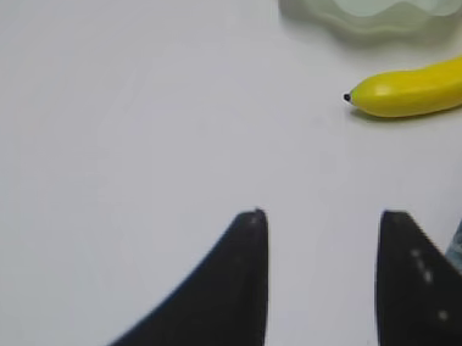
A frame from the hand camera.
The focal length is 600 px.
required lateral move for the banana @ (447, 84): Right
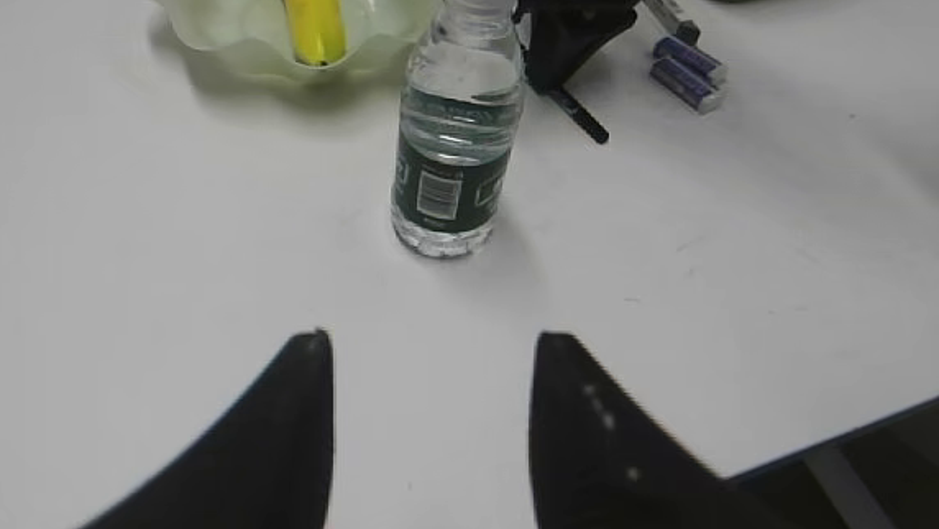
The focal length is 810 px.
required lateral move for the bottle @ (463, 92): Right
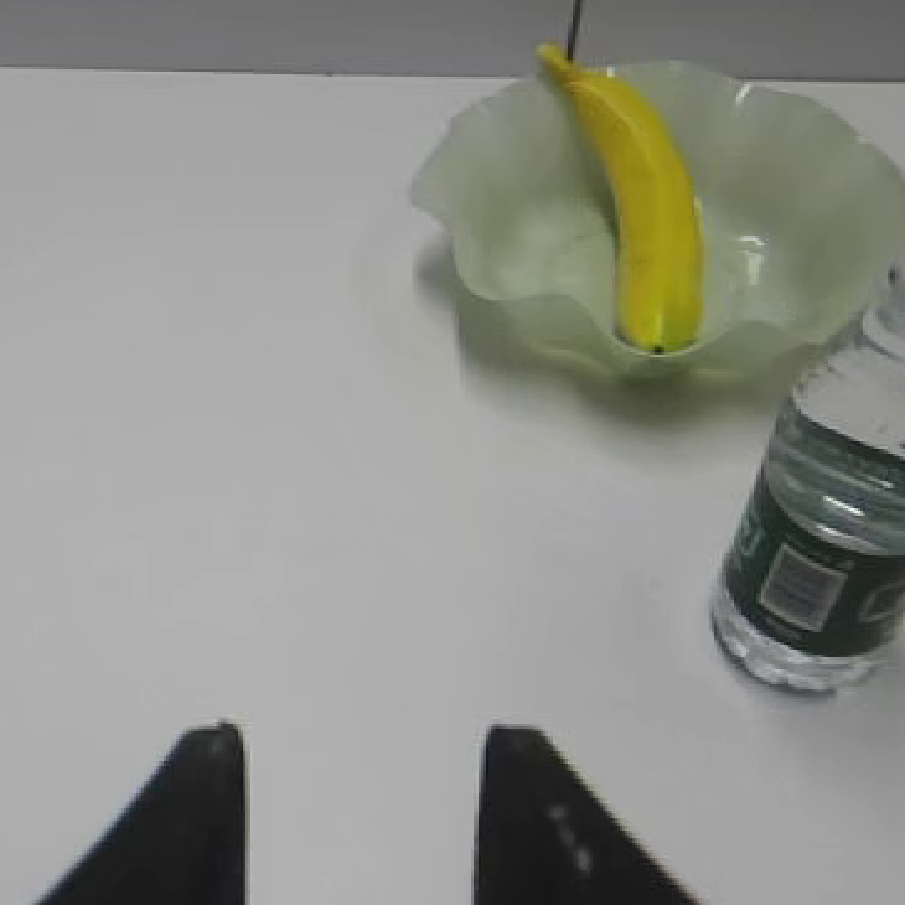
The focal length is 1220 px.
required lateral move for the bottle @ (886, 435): Right
